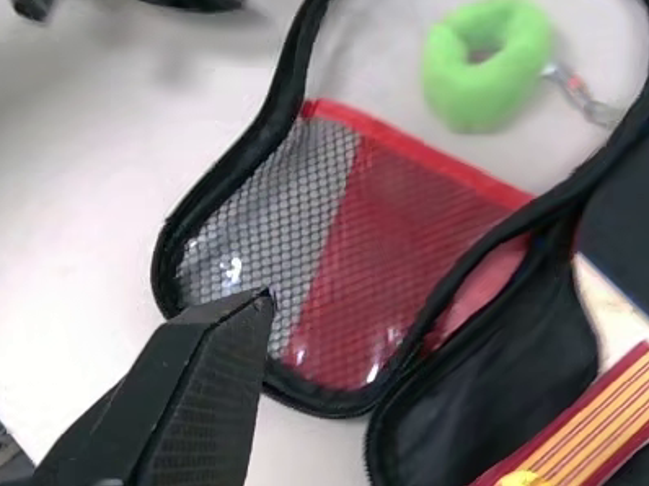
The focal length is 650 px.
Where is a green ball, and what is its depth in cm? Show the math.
Position in the image: (486, 51)
Opposite edges: (486, 0), (486, 131)
Apparent size = 131 - 0 = 131 px
Real size ≈ 6.1 cm
Depth = focal length * real size / apparent size = 650 * 6.1 / 131 = 30.3 cm
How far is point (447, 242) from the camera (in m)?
0.261
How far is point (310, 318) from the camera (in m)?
0.253
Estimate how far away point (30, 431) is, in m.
0.253
